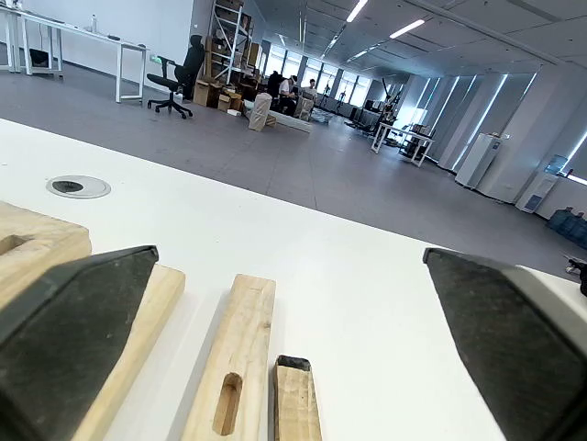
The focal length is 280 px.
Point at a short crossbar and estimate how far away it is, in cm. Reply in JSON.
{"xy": [293, 399], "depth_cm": 16.0}
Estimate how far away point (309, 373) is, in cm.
17.9
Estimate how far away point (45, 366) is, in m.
0.051
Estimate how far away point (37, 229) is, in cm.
20.6
